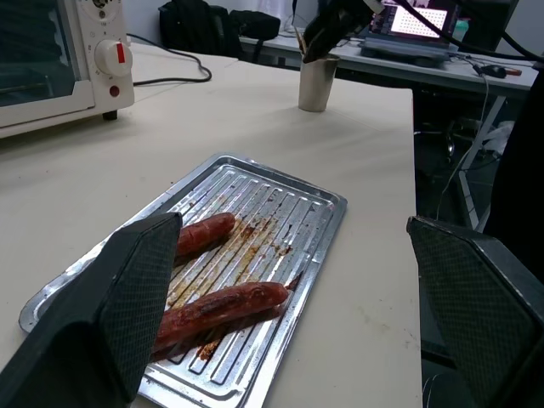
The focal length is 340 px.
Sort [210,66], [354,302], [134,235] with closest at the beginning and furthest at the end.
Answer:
[134,235], [354,302], [210,66]

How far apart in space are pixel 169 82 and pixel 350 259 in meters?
0.49

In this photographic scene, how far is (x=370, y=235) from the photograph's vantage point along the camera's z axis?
0.27m

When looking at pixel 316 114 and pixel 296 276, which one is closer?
pixel 296 276

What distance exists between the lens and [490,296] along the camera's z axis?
66 millimetres

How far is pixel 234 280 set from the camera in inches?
8.69

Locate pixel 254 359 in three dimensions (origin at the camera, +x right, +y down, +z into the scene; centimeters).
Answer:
(-0.8, 8.1, 17.4)

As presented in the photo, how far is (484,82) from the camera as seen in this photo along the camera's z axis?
1.20 meters

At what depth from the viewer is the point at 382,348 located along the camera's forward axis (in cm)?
18.9

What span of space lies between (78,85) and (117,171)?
11.4 centimetres

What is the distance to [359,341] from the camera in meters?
0.19

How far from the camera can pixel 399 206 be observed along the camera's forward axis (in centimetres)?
31.6

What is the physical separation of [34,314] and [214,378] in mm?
102

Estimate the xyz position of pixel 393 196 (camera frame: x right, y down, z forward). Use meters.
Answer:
(0.123, -0.008, 0.331)

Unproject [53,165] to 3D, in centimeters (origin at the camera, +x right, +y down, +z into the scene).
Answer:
(-20.9, -3.9, 32.1)

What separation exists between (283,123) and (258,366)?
1.203 feet

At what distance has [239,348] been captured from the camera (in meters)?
0.18

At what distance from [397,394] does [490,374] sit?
0.399 feet

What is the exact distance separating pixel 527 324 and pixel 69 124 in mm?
465

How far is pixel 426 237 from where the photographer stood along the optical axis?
0.09m

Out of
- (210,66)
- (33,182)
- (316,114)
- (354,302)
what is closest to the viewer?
(354,302)

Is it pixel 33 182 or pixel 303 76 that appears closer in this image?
pixel 33 182
